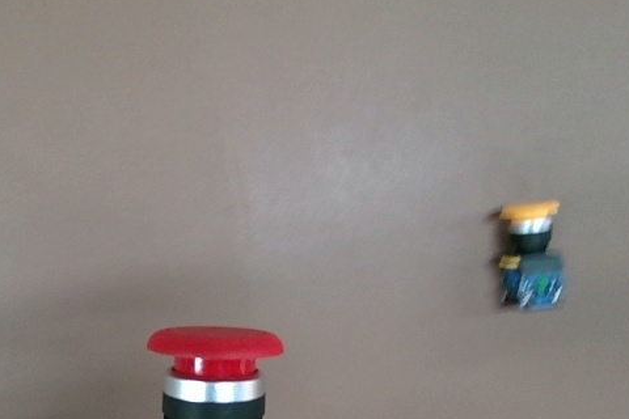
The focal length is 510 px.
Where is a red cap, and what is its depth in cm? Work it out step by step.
Position in the image: (211, 354)
Opposite edges: (157, 353), (281, 353)
Apparent size = 281 - 157 = 124 px
Actual size ~ 3.5 cm
Depth = focal length * actual size / apparent size = 510 * 3.5 / 124 = 14.4 cm
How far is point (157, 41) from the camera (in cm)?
37.1
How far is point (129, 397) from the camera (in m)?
0.39
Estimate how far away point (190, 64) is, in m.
0.37
